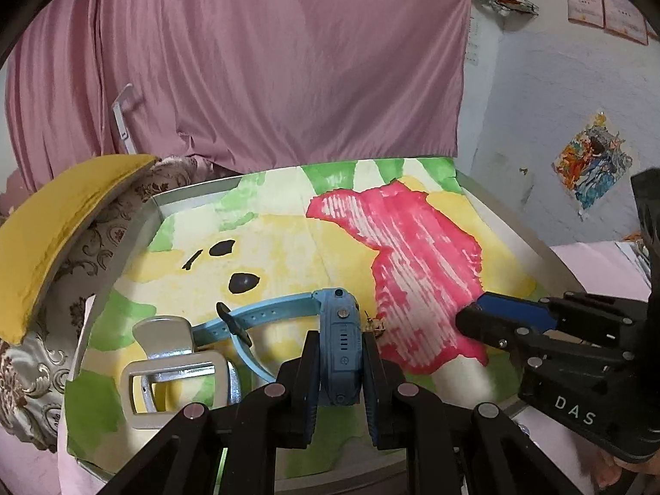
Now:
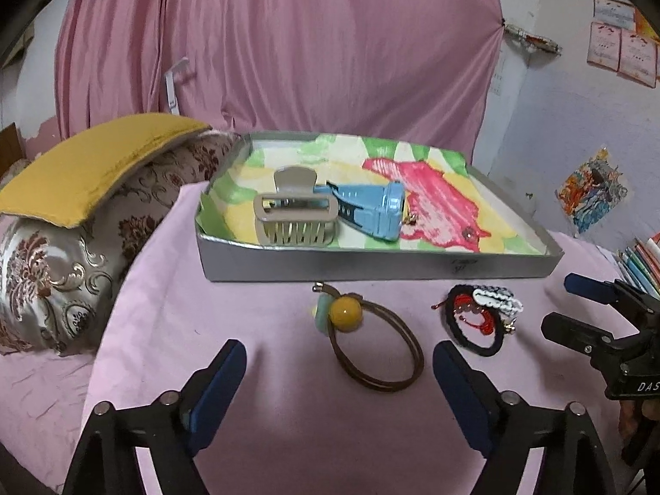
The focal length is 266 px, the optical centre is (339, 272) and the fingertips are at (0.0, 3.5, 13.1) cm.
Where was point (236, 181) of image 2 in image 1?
[131, 294]
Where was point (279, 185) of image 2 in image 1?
[148, 350]
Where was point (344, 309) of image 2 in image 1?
out of view
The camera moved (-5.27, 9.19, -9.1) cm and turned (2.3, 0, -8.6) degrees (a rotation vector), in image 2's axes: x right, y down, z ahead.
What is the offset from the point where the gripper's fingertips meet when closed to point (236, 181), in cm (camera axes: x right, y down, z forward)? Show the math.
In image 1: (131, 294)
Lens distortion: too large to triangulate
Depth by eye ≈ 24.4 cm
Right of the camera ≈ -10.5 cm
Down from the camera ≈ -9.2 cm
From the fingertips = (right, down, depth) − fingertips = (-10.5, -9.2, 24.4) − (0.0, 3.5, 13.1) = (-10.5, -12.7, 11.3) cm
Between the fingers? no
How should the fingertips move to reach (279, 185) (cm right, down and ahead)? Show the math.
In image 1: (148, 350)
Lens distortion: too large to triangulate
Depth by eye ≈ 19.0 cm
Right of the camera ≈ -4.6 cm
Down from the camera ≈ -6.6 cm
From the fingertips = (right, down, depth) − fingertips = (-4.6, -6.6, 19.0) − (0.0, 3.5, 13.1) = (-4.6, -10.1, 5.9) cm
Between the fingers? no
